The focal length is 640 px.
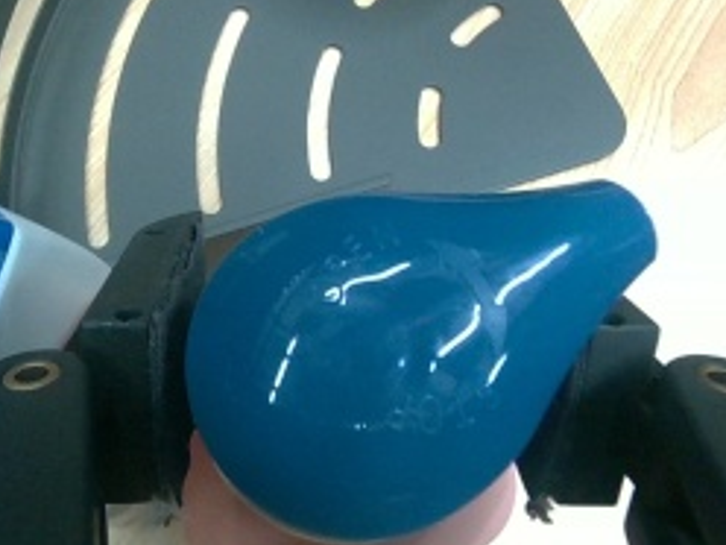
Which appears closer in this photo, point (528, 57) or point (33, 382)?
point (33, 382)

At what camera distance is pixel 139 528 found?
7.30 inches

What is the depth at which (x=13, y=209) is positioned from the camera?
8.27 inches

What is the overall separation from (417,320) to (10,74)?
21.7 centimetres

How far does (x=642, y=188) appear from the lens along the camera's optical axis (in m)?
0.235

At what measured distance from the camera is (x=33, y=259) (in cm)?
7.7

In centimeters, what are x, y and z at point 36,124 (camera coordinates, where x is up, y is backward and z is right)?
(5.5, -22.1, -12.1)

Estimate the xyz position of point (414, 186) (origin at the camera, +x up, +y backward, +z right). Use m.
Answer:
(0.031, -0.227, 0.017)

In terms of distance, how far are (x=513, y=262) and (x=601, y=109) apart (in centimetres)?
18.3

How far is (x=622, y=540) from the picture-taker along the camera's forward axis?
0.201 meters

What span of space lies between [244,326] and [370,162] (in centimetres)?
15.9

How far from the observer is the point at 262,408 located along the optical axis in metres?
0.072

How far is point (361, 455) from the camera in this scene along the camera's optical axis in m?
0.072

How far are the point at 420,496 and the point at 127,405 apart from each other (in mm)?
36

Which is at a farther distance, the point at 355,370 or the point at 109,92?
the point at 109,92

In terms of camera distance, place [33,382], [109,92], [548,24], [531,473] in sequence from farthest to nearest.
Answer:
[548,24] > [109,92] > [531,473] > [33,382]

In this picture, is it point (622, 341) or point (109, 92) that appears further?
point (109, 92)

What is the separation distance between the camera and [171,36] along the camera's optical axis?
9.32 inches

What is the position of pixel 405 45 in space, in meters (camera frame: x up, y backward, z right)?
(0.087, -0.244, 0.016)

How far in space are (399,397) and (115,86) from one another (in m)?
0.203

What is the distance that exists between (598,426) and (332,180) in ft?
0.509

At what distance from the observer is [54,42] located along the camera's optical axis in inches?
9.04

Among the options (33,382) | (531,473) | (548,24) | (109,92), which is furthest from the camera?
(548,24)
